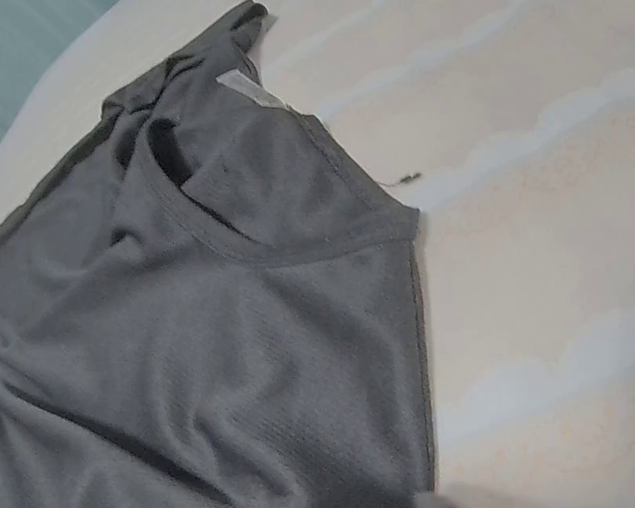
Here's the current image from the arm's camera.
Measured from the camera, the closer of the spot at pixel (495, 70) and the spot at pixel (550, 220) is the spot at pixel (550, 220).
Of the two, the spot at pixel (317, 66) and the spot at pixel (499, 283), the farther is the spot at pixel (317, 66).
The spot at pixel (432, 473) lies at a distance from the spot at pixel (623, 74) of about 151 mm.
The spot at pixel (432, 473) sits 96 mm from the camera.
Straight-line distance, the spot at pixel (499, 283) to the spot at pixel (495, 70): 96 mm.
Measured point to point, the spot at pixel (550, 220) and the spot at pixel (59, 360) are 233 mm apart.
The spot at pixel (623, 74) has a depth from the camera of 120 mm.
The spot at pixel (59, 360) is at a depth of 194 mm.
